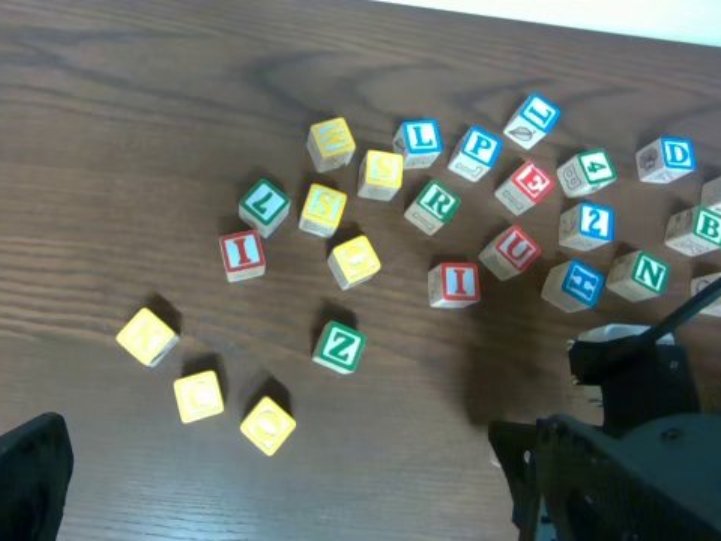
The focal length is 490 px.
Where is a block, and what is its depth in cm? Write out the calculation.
Location: (533, 119)
Endpoints: (517, 112), (549, 133)
Size in the image = sqrt((549 - 517)^2 + (133 - 112)^2) = 38 px
Physical size: about 3.4 cm
Depth = focal length * physical size / size in the image = 490 * 3.4 / 38 = 43.8 cm
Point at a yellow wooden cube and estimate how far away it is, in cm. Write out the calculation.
Location: (268, 427)
Endpoints: (250, 411), (284, 440)
Size in the image = sqrt((284 - 250)^2 + (440 - 411)^2) = 45 px
Physical size: about 3.0 cm
Depth = focal length * physical size / size in the image = 490 * 3.0 / 45 = 32.7 cm
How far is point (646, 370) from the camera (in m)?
0.237
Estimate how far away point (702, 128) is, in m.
0.480
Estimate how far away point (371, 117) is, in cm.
44.4
